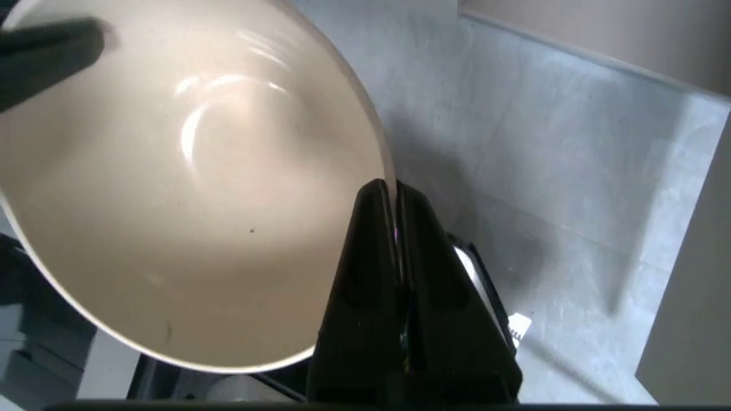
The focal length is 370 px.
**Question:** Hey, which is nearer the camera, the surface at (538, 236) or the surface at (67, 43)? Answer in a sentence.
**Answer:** The surface at (67, 43) is closer to the camera.

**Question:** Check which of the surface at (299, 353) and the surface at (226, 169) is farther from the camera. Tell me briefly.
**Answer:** The surface at (226, 169), by depth.

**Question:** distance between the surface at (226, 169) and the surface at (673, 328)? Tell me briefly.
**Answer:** Estimated: 601 millimetres.

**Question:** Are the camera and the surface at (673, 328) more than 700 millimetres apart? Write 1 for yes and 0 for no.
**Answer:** 0

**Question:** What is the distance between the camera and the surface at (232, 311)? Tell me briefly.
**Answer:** 173 millimetres, roughly.

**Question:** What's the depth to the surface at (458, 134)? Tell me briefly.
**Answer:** Roughly 689 millimetres.

